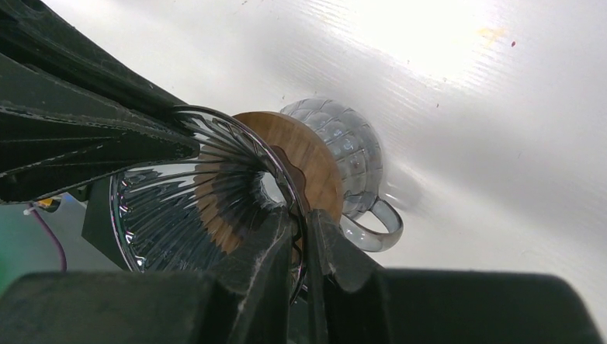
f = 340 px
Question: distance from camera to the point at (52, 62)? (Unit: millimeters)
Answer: 115 millimeters

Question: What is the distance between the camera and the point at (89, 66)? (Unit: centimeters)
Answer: 12.6 centimeters

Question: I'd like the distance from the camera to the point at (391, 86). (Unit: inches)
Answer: 10.2 inches

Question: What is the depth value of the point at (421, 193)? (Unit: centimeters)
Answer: 26.8 centimeters

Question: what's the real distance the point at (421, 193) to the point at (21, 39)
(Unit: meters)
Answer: 0.253 meters

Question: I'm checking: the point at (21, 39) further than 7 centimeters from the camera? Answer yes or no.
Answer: yes

